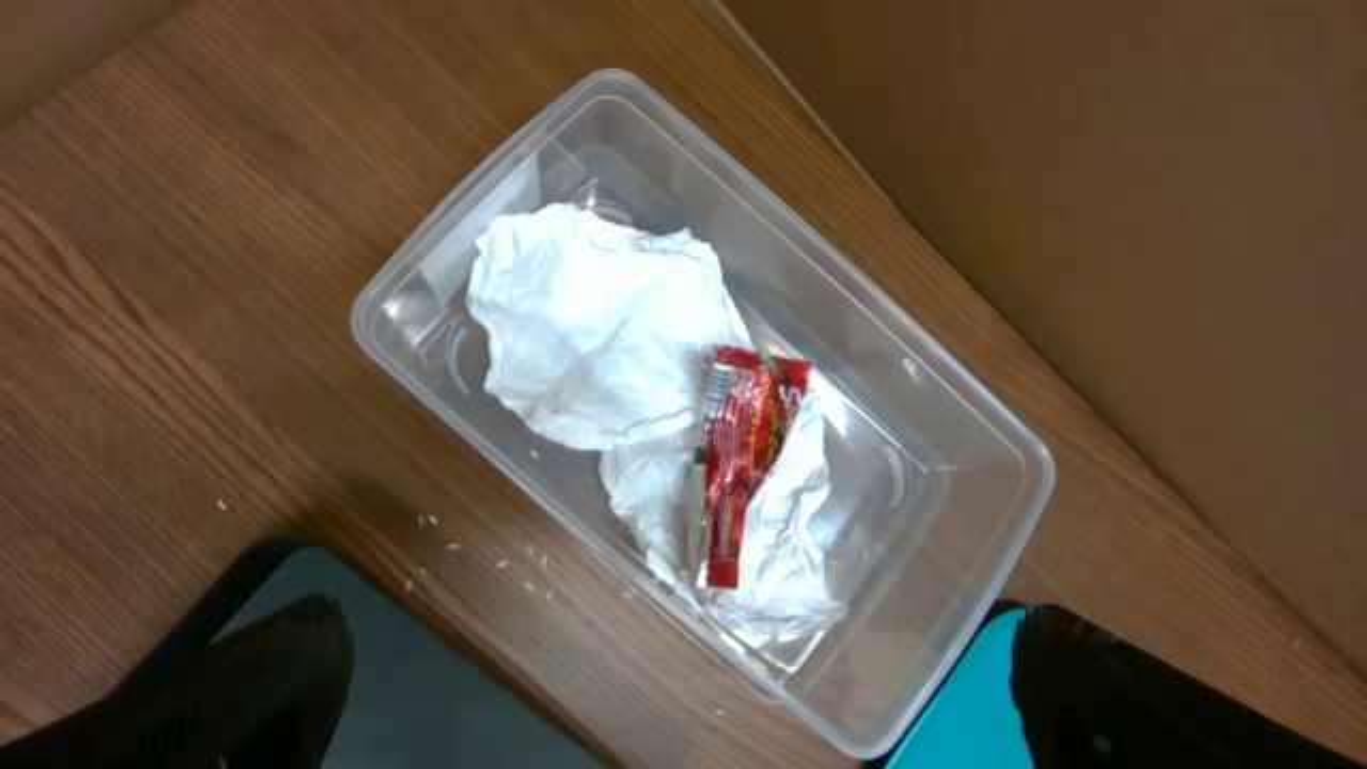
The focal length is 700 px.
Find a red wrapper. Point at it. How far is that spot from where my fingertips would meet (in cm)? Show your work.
Where the fingertips would meet: pixel (679, 632), depth ~ 9.5 cm
Red wrapper: pixel (757, 385), depth ~ 40.1 cm
Forward = object depth - fingertip depth = 40.1 - 9.5 = 30.6 cm
Right of the fingertips ~ 4.2 cm
Down from the fingertips ~ -3.4 cm
Distance = sqrt(forward**2 + right**2 + down**2) = sqrt(30.6**2 + 4.2**2 + (-3.4)**2) = 31.1 cm
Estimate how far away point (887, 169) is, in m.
0.48
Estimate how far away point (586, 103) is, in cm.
33.9
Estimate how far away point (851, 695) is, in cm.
41.2
